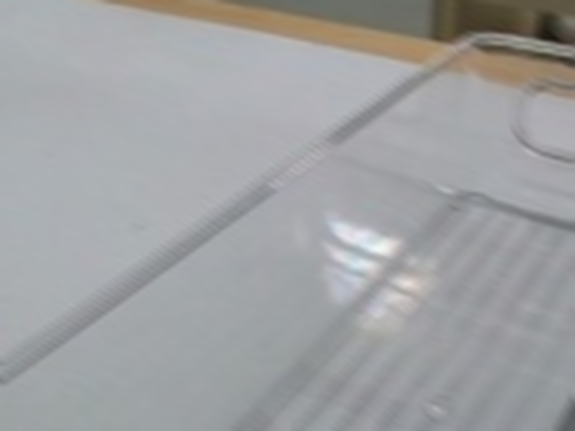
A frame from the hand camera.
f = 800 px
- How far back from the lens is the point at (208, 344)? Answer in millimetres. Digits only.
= 213
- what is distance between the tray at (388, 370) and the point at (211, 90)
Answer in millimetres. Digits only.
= 246
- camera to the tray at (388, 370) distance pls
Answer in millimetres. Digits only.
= 257
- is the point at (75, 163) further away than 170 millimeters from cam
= yes
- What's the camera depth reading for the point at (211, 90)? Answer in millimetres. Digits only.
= 458
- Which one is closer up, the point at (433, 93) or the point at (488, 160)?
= point at (433, 93)
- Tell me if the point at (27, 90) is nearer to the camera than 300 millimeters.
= no
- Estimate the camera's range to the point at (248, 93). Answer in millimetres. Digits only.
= 452
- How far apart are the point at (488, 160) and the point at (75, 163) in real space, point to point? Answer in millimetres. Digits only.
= 193
